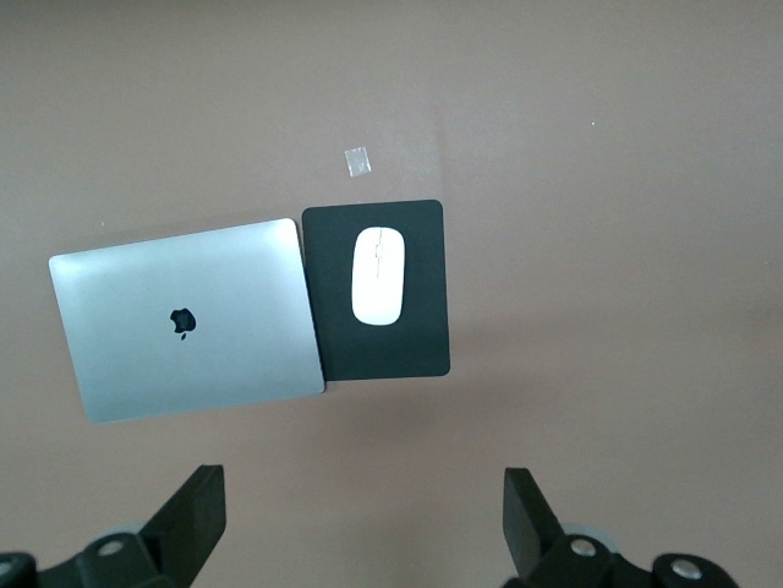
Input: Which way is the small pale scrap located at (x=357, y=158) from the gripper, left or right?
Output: left
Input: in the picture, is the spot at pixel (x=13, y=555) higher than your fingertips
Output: no
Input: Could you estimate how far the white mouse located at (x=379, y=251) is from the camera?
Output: 53.9 centimeters
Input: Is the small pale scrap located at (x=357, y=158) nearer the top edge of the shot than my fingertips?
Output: yes
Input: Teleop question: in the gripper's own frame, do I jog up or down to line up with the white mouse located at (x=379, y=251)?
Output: up
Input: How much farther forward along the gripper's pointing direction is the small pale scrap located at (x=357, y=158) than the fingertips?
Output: 39.1 centimeters
